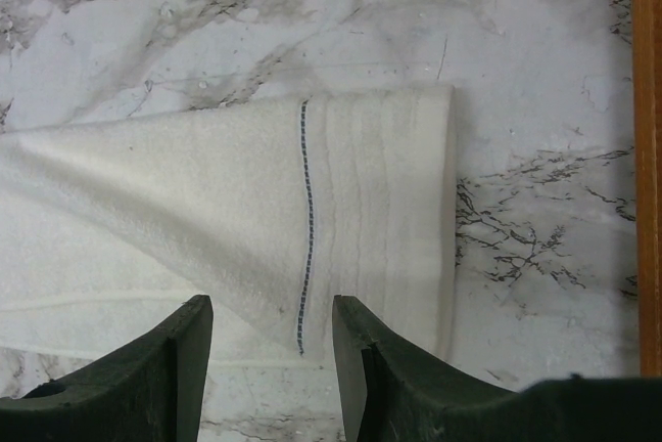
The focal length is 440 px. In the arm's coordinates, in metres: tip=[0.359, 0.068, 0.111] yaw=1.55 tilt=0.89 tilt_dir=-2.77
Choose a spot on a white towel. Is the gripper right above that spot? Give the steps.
White towel: pixel (45, 235)
Going straight down, the gripper lands at: (355, 269)
Error right in the image ~ -0.230 m
Error up in the image ~ 0.015 m
Image right, in the arm's axes = (cos(yaw), sin(yaw)) = (cos(1.55), sin(1.55)) = (0.021, 1.000)
Image up, in the arm's axes = (-sin(yaw), cos(yaw)) = (-1.000, 0.021)
Move = error right * image right + error up * image up = -0.230 * (0.021, 1.000) + 0.015 * (-1.000, 0.021) = (-0.020, -0.230) m
Target = tip + move = (0.359, 0.068) + (-0.020, -0.230) = (0.339, -0.162) m
Distance to move = sqrt((-0.020)**2 + (-0.230)**2) = 0.231 m
Lined up (within 0.02 m)? 0.231 >= 0.02, so no
